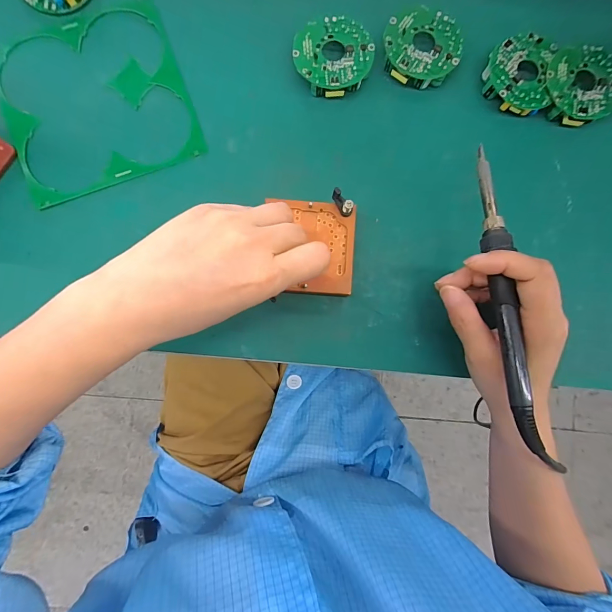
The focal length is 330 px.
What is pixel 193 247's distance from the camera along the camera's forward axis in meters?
0.171

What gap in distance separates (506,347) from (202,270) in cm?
19.3

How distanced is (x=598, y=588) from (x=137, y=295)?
40.2 cm

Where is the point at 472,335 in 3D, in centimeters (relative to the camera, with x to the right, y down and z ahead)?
(11.4, 2.0, 22.7)

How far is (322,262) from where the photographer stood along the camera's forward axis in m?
0.188

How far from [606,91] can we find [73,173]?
0.444m

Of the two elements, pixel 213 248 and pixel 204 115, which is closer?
pixel 213 248

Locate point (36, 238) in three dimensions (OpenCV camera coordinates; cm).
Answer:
(-21.9, -5.5, 26.9)

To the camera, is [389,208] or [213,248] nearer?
[213,248]

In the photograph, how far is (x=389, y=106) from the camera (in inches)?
11.14

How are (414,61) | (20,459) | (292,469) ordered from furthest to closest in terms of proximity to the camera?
(292,469) → (414,61) → (20,459)

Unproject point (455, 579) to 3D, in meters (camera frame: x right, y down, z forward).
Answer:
(0.102, 0.187, 0.226)

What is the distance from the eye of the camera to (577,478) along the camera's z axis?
98.6 centimetres

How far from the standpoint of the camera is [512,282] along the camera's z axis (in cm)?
21.2

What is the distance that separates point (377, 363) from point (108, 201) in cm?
25.8

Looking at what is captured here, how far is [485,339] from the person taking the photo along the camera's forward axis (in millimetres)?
223

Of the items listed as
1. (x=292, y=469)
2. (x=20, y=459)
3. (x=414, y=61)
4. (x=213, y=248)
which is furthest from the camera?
(x=292, y=469)

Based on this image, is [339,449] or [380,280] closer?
[380,280]

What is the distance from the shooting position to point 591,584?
26.1 centimetres

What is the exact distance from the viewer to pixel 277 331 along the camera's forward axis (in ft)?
0.890

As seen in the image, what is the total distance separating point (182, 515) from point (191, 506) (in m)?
0.016

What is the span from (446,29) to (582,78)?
0.119m

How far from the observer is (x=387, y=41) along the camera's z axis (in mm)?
272
